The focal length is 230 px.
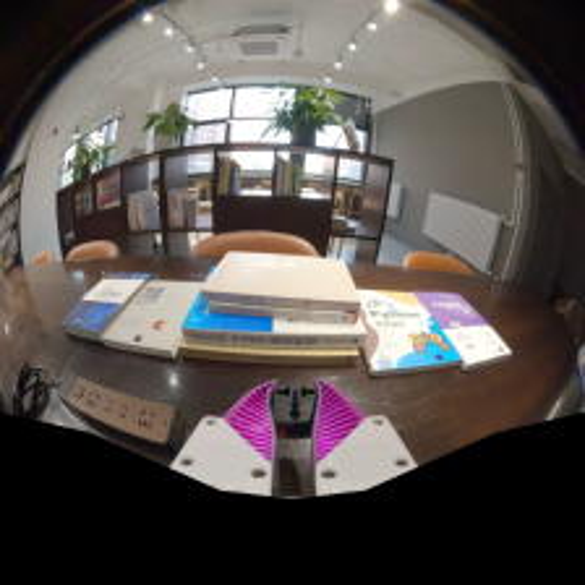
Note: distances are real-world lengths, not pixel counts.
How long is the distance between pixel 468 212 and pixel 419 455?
3179 mm

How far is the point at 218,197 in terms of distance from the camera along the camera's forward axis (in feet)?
4.29

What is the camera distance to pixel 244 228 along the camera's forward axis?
1.42 metres

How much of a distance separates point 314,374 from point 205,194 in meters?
5.49

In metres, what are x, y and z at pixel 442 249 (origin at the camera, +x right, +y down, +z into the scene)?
(2.326, -0.659, 2.954)

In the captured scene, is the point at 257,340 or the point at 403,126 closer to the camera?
the point at 257,340

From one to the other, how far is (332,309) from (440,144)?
4.06 meters

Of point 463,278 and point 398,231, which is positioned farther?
point 398,231

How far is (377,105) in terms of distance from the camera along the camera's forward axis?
4.07 metres

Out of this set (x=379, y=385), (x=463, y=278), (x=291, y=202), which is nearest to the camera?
(x=379, y=385)

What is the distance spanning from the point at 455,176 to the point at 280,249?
333.5 centimetres

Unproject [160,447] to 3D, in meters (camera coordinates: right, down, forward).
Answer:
(-0.138, 0.163, 0.163)

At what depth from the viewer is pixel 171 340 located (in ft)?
1.03

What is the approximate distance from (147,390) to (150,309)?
18.1 centimetres

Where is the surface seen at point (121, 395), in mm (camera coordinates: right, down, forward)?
(-207, 125, 192)

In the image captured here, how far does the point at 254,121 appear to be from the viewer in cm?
465.6

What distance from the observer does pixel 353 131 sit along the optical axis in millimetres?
1283

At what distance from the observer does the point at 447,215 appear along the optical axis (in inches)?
103.25

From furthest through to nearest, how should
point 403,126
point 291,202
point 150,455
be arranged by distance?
point 403,126 > point 291,202 > point 150,455

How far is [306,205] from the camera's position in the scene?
1.37 m

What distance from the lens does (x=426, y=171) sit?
3057mm

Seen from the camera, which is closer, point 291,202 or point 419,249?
point 291,202

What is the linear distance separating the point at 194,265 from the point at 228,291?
0.34 meters
